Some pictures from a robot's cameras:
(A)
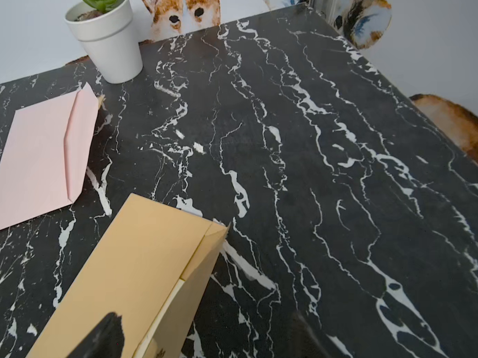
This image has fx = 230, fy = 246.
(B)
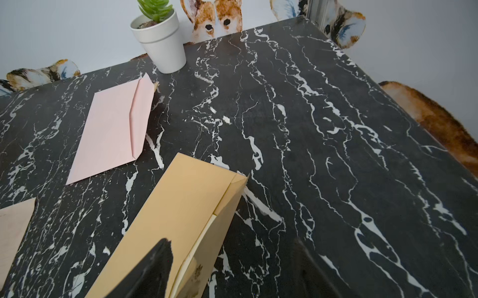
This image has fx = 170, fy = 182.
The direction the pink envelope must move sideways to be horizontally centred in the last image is right.
